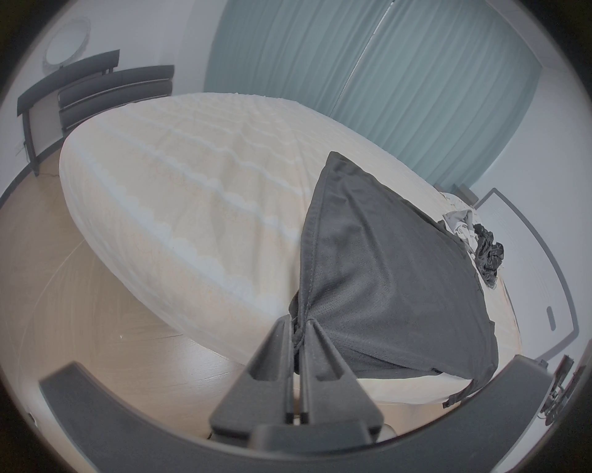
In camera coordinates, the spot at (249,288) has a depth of 12.0 cm.
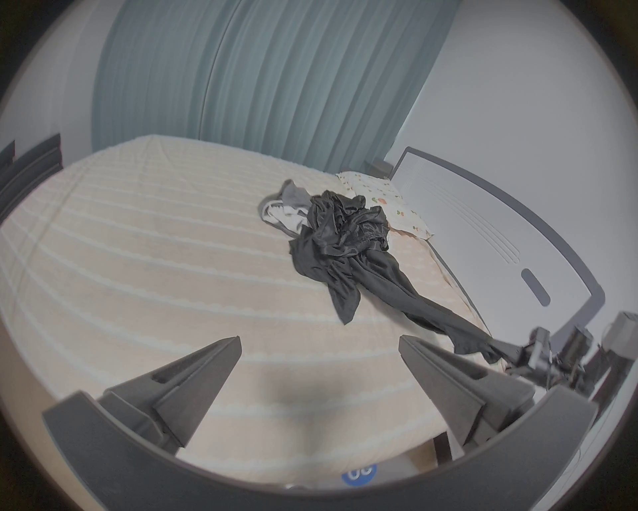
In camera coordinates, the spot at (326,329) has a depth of 31.5 cm.
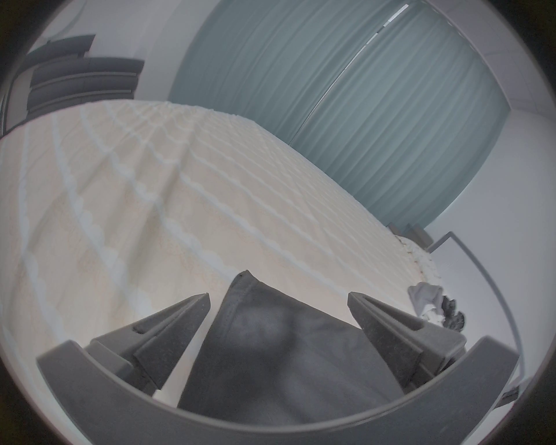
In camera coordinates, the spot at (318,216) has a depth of 38.3 cm.
